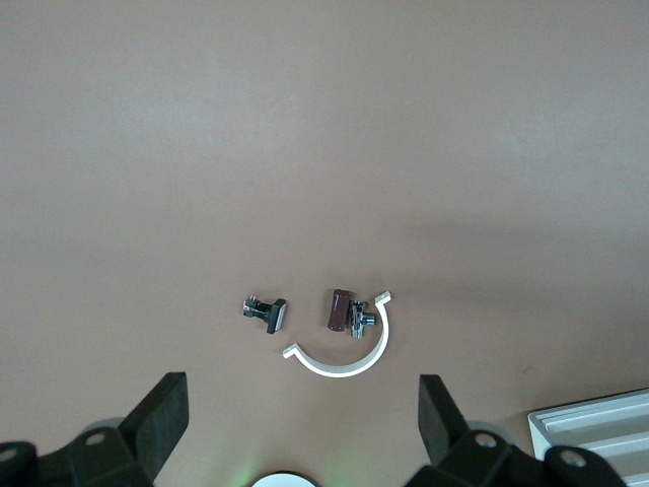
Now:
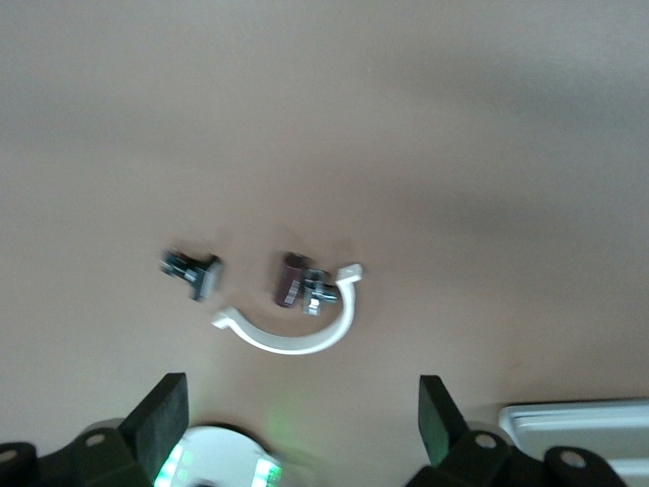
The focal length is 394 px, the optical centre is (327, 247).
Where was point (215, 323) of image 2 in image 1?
[282, 355]
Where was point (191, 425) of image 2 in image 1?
[258, 477]
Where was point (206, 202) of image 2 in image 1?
[277, 257]
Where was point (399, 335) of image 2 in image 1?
[427, 351]
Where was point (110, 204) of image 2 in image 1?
[209, 267]
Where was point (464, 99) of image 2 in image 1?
[438, 168]
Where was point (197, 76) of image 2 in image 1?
[273, 175]
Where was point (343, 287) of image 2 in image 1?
[378, 307]
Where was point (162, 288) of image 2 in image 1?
[242, 333]
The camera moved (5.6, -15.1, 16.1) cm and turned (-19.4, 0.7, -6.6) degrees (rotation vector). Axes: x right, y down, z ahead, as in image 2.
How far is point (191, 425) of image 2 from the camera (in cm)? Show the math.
Match in image 1: (258, 477)
Lens distortion: small
Without the rotation = (258, 477) rotated by (19.4, -0.7, 6.6) degrees = (246, 315)
Parallax in y = 315 - 425 = -110 px
Pixels from centre = 315 - 247 = 68 px
Depth = (focal length * move down - pixels from centre * move ahead) / parallax = (394 * (-15.1) - 68 * 16.1) / (-110) = (-5949.4 - 1094.8) / (-110) = -7044.2 / (-110) = 64.0 cm
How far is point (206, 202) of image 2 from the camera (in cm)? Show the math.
Match in image 1: (277, 257)
Lens distortion: small
Without the rotation = (277, 257) rotated by (19.4, -0.7, 6.6) degrees = (276, 113)
Parallax in y = 113 - 202 = -89 px
Pixels from centre = 113 - 247 = -134 px
Depth = (focal length * move down - pixels from centre * move ahead) / parallax = (394 * (-15.1) - (-134) * 16.1) / (-89) = (-5949.4 - (-2157.4)) / (-89) = -3792 / (-89) = 42.6 cm
